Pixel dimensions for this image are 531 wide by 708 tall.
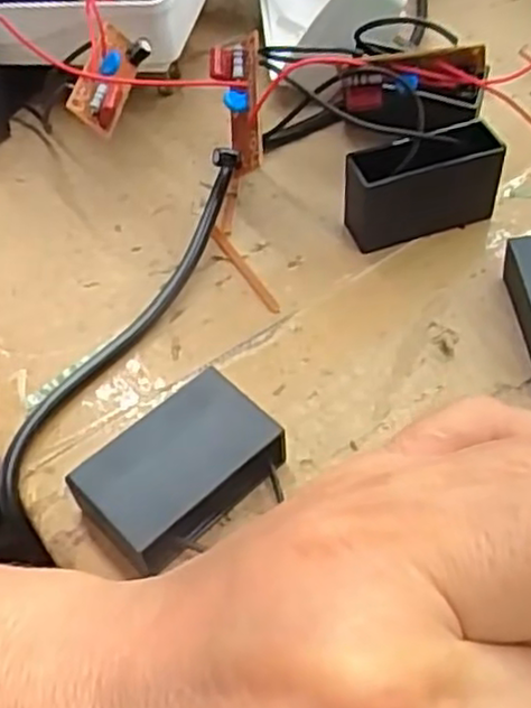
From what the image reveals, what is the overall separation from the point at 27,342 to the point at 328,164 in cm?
12.3

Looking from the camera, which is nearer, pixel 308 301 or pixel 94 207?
pixel 308 301

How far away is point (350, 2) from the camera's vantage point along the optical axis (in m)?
0.270

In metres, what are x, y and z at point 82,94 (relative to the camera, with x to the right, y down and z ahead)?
(-0.057, -0.081, 0.247)

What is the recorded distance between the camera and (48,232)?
0.876 feet

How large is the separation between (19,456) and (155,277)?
0.073 meters

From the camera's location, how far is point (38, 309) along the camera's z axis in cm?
24.6

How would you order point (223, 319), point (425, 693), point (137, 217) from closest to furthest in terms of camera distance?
1. point (425, 693)
2. point (223, 319)
3. point (137, 217)

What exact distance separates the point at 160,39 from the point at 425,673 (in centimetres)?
24.1

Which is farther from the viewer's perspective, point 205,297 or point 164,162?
point 164,162

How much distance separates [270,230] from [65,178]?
3.12 inches

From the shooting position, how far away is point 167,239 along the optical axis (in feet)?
0.864

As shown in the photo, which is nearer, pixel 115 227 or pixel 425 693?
pixel 425 693

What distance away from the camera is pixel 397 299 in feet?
0.809

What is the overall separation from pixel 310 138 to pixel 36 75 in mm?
108

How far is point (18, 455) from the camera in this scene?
0.215 metres

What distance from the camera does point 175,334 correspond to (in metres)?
0.240

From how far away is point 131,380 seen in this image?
0.760 ft

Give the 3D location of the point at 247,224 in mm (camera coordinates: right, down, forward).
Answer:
(-6, -44, 268)

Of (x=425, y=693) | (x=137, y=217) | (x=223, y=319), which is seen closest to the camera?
(x=425, y=693)

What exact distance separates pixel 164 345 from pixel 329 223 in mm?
73

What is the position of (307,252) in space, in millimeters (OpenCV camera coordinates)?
(14, -33, 259)

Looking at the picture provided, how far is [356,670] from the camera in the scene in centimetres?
9.3
